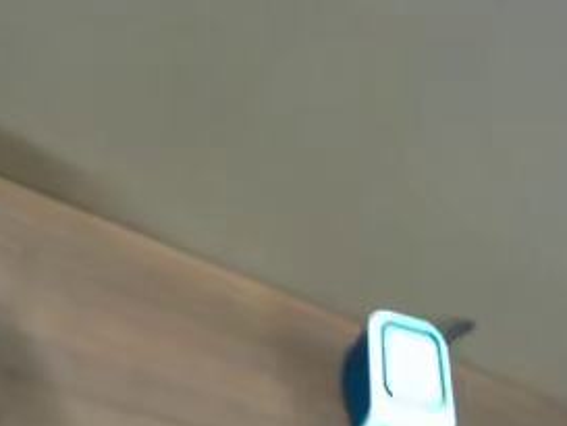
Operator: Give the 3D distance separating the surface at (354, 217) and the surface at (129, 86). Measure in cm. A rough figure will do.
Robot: The surface at (354, 217) and the surface at (129, 86) sit about 27 centimetres from each other.
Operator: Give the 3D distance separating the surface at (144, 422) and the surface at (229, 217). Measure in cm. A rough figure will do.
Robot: The surface at (144, 422) and the surface at (229, 217) sit about 26 centimetres from each other.
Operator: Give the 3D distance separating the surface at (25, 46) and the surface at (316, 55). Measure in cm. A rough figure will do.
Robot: The surface at (25, 46) and the surface at (316, 55) sit about 28 centimetres from each other.
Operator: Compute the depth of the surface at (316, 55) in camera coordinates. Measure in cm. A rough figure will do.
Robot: The distance between the camera and the surface at (316, 55) comes out to 63 centimetres.
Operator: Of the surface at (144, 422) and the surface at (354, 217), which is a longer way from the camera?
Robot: Between the surface at (144, 422) and the surface at (354, 217), the object deeper in the scene is the surface at (354, 217).
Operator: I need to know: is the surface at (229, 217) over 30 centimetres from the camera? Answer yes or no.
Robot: Yes
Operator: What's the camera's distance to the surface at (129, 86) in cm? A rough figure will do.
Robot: The camera depth at the surface at (129, 86) is 66 centimetres.
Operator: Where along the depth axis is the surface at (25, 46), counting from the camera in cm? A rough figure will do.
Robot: The distance from the camera to the surface at (25, 46) is 64 centimetres.
